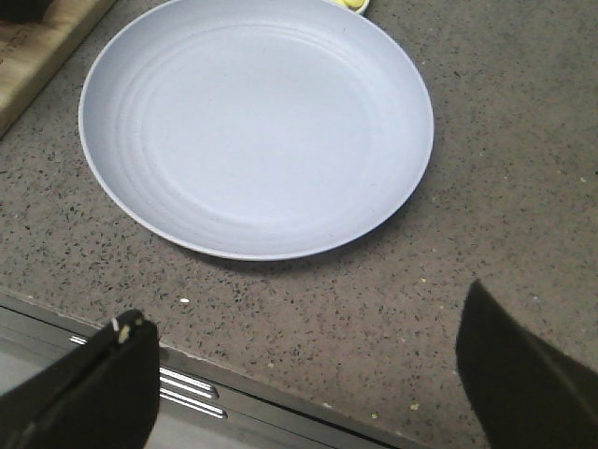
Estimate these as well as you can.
[request] How far must the jaws travel forward to reach the level of the cutting board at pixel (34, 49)?
[reply] approximately 25.1 centimeters
[request] teleop check: sideways distance from claw to the cutting board?
[reply] left by 19.2 centimeters
[request] In the eye-in-hand camera, how far vertically is the cutting board from the gripper's approach line?
[reply] up by 6.4 centimeters
